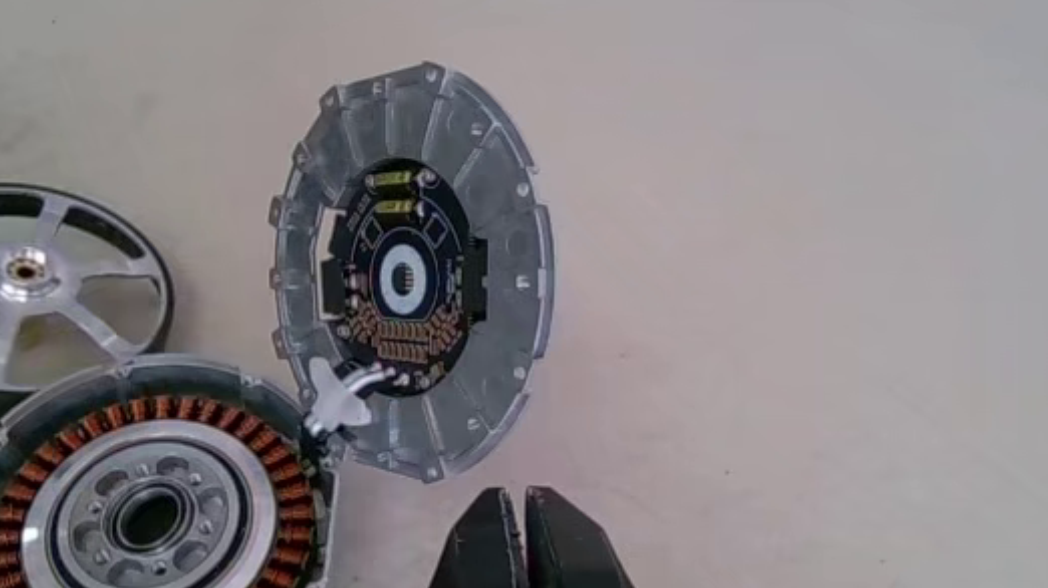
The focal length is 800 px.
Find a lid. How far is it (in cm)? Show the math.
Pixel: (412, 273)
Opposite edges: (406, 69), (419, 476)
Apparent size = sqrt((419 - 406)^2 + (476 - 69)^2) = 407 px
Actual size ≈ 8.8 cm
Depth = focal length * actual size / apparent size = 800 * 8.8 / 407 = 17.3 cm
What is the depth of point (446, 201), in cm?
17.0
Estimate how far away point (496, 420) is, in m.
0.161
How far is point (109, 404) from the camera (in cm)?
21.3
